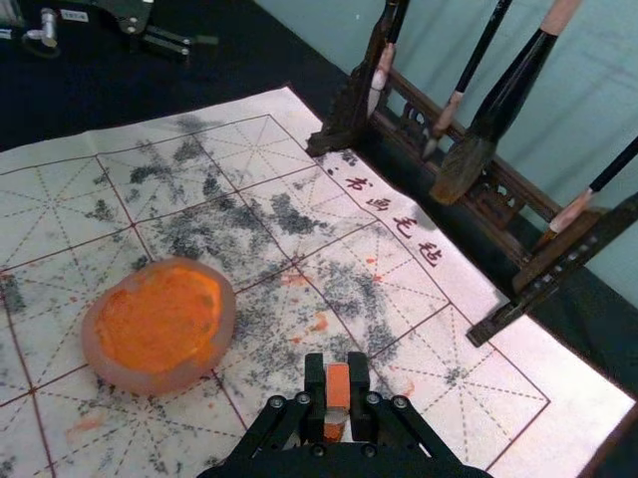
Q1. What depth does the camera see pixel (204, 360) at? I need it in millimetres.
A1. Looks like 255 mm.

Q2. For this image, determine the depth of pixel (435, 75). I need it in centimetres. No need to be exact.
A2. 46 cm.

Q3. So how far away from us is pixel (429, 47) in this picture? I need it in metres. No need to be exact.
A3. 0.45 m, roughly.

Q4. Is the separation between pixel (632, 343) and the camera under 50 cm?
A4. Yep

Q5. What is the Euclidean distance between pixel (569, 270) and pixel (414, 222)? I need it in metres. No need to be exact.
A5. Looks like 0.15 m.

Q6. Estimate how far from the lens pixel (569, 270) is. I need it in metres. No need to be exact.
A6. Approximately 0.27 m.

